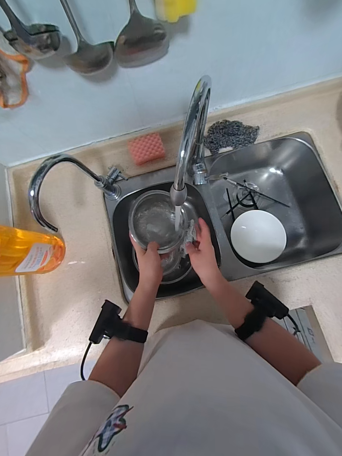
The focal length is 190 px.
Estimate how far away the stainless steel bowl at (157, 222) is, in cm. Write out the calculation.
Opposite edges: (160, 190), (160, 254)
Real size ≈ 16.2 cm
Size in pixels = 254 - 190 = 64 px
Distance = focal length · real size / size in pixels = 190 · 16.2 / 64 = 48.1 cm
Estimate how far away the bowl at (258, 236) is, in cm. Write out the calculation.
Opposite edges: (230, 236), (286, 236)
Real size ≈ 19.5 cm
Size in pixels = 286 - 230 = 56 px
Distance = focal length · real size / size in pixels = 190 · 19.5 / 56 = 66.2 cm
